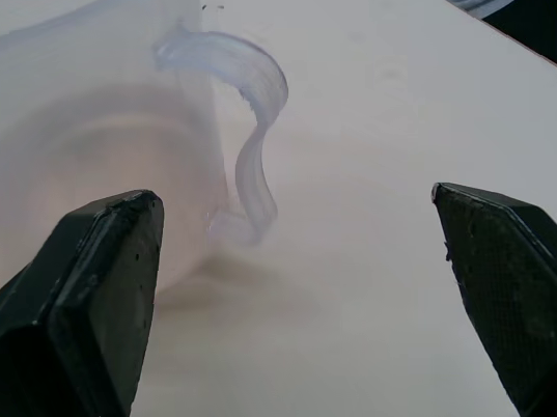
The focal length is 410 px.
- which nearer the point at (x=460, y=241) or the point at (x=246, y=270): the point at (x=460, y=241)
- distance the point at (x=460, y=241) to the point at (x=246, y=270): 9.0cm
- estimated depth of the point at (x=524, y=324): 6.7cm
- the point at (x=92, y=379) / the point at (x=469, y=197) distance: 7.8cm
- the point at (x=478, y=307) camera depth: 8.1cm
- farther from camera (the point at (x=469, y=197) vs the point at (x=217, y=280)): the point at (x=217, y=280)
- measured depth of the point at (x=92, y=379): 6.2cm
